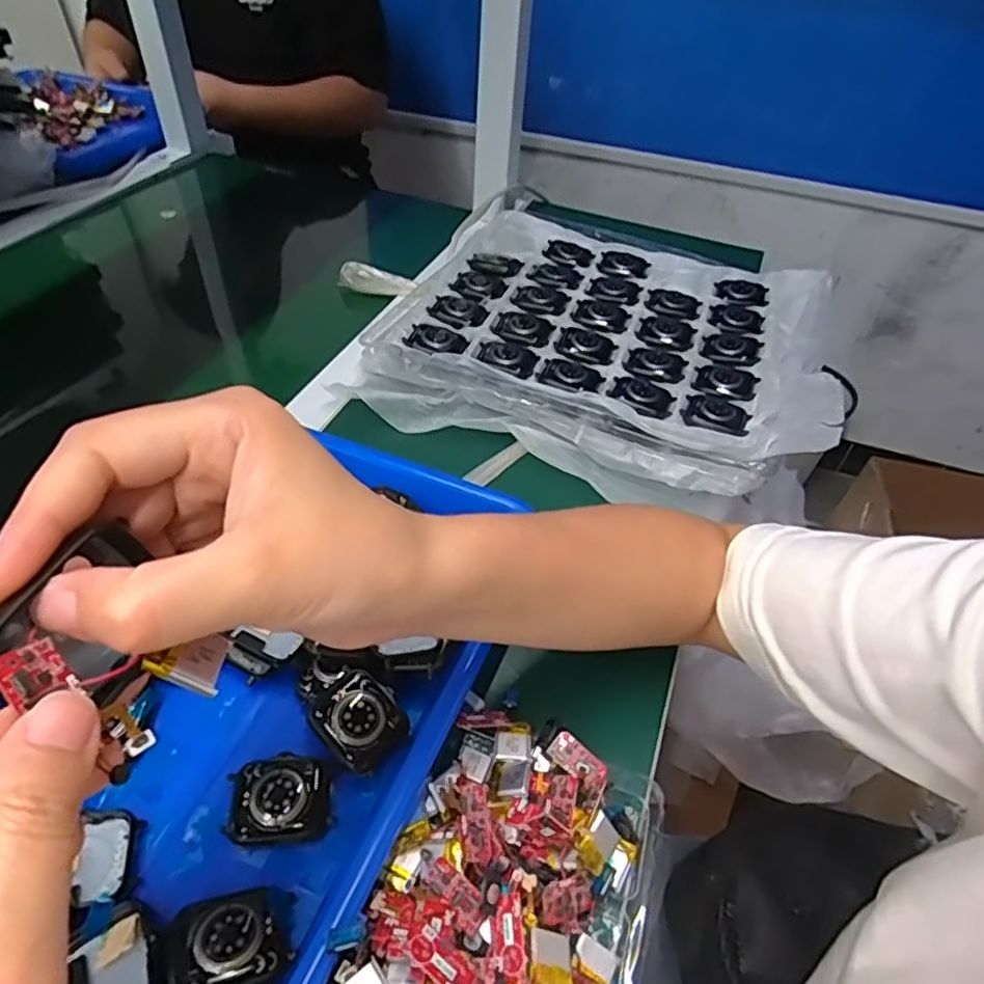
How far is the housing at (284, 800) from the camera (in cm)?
29.5
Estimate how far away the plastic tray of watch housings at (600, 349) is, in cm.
53.7
